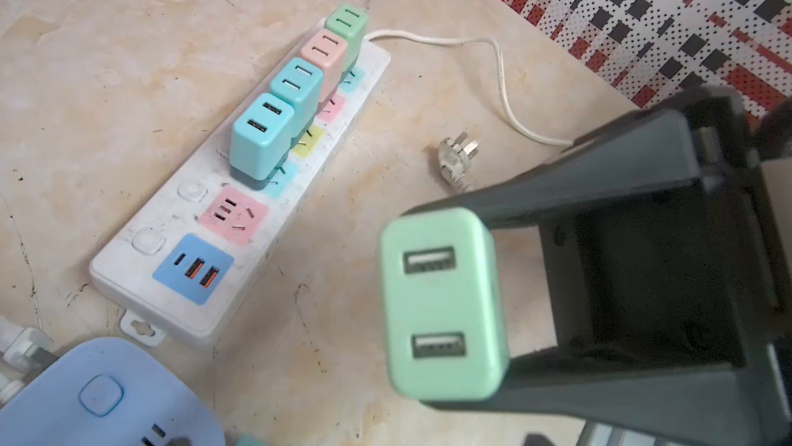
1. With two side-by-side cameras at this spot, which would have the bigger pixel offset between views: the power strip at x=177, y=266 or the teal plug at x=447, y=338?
the teal plug
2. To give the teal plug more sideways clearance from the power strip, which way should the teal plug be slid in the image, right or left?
right
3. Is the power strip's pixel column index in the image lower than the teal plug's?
yes
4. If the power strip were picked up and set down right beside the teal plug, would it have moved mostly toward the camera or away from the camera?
toward the camera
